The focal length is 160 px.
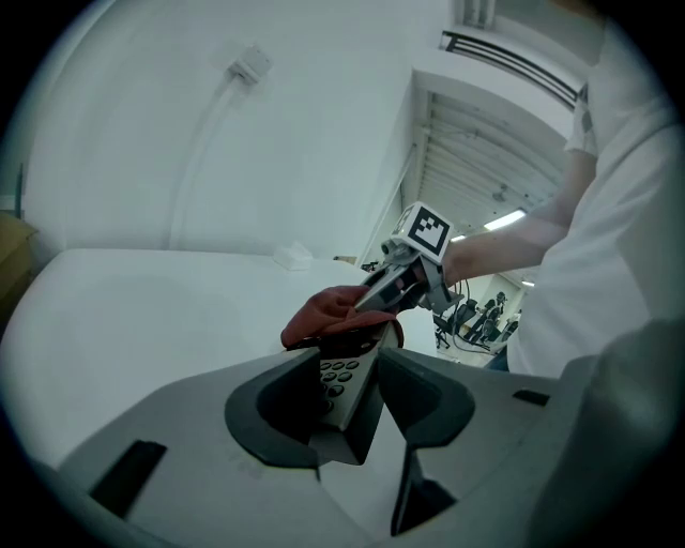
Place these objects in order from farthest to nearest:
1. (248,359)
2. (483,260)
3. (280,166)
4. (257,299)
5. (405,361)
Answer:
1. (280,166)
2. (257,299)
3. (483,260)
4. (248,359)
5. (405,361)

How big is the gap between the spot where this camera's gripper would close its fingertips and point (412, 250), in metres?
0.155

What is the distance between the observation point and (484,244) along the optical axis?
198 mm

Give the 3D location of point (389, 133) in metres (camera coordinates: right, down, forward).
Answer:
(0.351, -1.100, 1.022)

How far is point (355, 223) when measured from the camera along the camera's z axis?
53.73 inches

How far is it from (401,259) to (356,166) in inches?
37.01

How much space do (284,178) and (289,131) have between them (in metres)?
0.164

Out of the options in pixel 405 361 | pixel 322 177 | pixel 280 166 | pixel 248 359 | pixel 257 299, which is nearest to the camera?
pixel 405 361

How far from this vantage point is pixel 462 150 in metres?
1.619

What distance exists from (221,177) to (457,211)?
185.51 inches

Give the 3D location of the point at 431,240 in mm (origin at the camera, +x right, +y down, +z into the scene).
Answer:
(114, -42, 194)

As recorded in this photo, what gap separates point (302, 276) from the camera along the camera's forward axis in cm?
50.1

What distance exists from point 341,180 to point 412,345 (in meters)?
0.869

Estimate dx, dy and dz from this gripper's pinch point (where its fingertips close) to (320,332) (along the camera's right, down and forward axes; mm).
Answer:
(-35, 14, 63)

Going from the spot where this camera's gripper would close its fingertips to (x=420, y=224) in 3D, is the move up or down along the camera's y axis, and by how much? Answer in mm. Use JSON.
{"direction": "up", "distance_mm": 116}

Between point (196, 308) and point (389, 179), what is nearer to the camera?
point (196, 308)

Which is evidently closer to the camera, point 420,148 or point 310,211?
point 310,211

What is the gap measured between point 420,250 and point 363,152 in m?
0.993

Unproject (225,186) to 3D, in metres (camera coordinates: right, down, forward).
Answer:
(-0.327, -0.235, 0.354)

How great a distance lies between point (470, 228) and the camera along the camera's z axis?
388.4 centimetres

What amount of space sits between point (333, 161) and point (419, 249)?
726mm

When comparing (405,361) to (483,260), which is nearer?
(405,361)

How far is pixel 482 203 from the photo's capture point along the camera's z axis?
2.552m

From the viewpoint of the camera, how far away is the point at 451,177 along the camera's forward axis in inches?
94.70

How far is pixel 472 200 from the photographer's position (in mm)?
2671

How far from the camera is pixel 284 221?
624mm

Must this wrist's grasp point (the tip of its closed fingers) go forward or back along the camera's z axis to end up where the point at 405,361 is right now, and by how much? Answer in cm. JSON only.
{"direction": "back", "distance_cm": 3.9}
